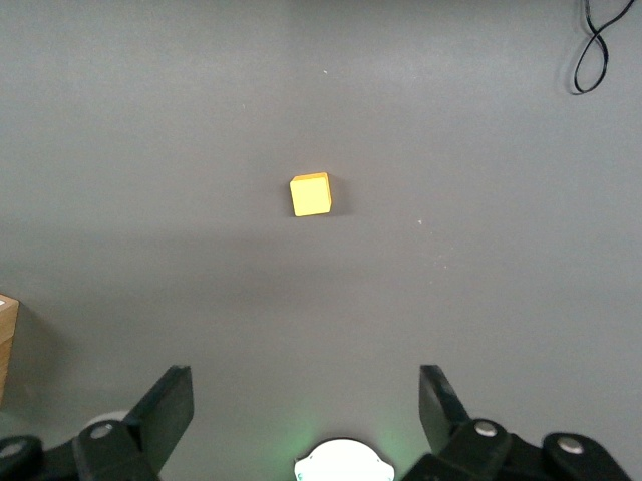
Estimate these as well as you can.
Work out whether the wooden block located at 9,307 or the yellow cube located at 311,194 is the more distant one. the wooden block
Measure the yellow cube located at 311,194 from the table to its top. about 5.4 centimetres
